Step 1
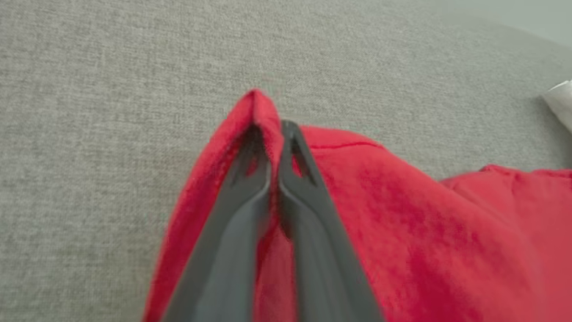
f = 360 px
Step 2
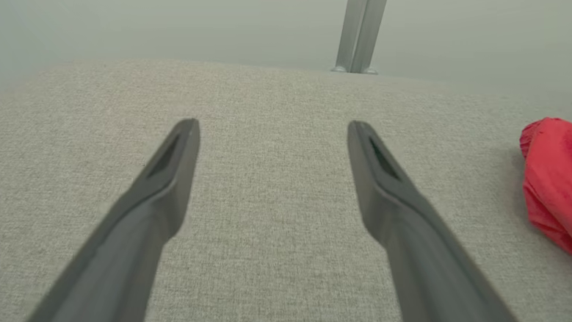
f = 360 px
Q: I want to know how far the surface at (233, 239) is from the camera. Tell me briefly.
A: Maybe 231 millimeters.
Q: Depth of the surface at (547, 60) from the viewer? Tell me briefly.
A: 787 millimeters from the camera.
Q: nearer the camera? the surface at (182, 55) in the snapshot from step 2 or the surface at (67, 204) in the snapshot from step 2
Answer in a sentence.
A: The surface at (67, 204) in the snapshot from step 2 is the nearer one.
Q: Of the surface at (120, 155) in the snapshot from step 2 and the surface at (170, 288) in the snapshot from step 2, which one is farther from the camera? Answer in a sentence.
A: The surface at (120, 155) in the snapshot from step 2 lies farther out.
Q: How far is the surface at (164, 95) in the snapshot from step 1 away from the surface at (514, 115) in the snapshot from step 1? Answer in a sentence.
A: I'd say 220 millimeters.
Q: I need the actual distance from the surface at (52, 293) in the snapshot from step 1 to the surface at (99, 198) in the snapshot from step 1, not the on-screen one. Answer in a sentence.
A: It's about 27 millimeters.
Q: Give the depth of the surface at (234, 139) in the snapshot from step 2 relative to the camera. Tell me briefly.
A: About 306 millimeters from the camera.
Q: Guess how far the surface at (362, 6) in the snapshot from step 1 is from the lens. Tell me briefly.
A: Estimated at 231 millimeters.
